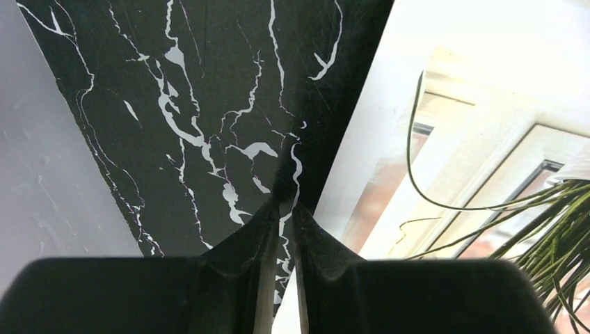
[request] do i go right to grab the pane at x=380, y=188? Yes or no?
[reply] Yes.
